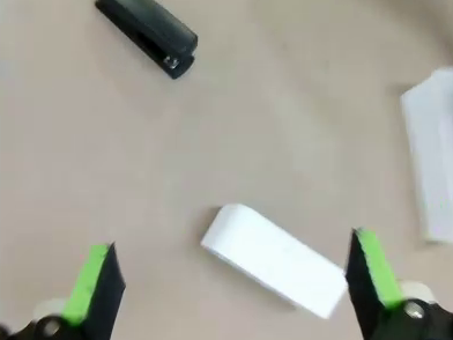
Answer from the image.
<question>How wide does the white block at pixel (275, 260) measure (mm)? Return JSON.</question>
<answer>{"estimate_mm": 50}</answer>
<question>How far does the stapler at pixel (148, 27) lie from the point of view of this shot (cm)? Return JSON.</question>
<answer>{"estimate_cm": 38.8}</answer>
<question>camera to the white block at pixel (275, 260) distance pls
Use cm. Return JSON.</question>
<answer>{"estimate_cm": 34.6}</answer>
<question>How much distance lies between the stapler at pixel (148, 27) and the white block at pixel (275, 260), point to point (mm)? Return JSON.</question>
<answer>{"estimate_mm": 245}</answer>
